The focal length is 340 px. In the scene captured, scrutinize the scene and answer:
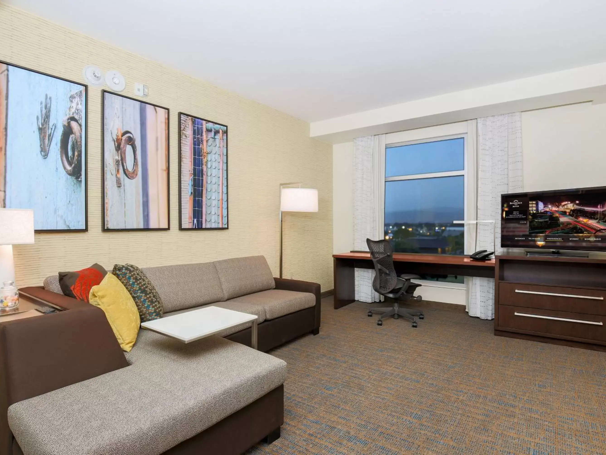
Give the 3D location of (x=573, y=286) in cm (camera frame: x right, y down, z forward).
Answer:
(264, 57, 335)

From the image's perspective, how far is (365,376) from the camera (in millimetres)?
2726

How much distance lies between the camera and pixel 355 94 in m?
4.19

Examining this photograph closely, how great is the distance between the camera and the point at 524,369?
9.36ft

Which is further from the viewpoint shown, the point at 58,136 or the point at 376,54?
the point at 376,54

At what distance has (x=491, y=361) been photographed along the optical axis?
3018 mm

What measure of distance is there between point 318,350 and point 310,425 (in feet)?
4.03

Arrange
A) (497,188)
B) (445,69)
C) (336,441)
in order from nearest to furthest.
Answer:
1. (336,441)
2. (445,69)
3. (497,188)

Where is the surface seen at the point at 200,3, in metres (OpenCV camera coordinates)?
(-0.73, -1.59, 2.45)

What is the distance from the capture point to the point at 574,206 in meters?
3.58

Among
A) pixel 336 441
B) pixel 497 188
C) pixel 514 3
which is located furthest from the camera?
pixel 497 188

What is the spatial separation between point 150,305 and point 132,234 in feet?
3.04

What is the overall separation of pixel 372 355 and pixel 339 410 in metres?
1.00

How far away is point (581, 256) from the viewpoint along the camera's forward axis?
3.61 metres

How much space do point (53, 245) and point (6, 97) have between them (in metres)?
1.08

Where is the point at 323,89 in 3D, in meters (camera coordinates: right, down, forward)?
(0.24, -1.61, 4.00)

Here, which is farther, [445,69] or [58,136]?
[445,69]

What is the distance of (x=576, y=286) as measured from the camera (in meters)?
3.32

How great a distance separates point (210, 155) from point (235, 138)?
1.49 feet

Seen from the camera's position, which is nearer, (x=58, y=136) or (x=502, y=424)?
(x=502, y=424)

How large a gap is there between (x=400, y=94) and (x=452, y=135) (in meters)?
1.16

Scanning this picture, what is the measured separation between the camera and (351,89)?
402 cm

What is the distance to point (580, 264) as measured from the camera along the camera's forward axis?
3566 millimetres
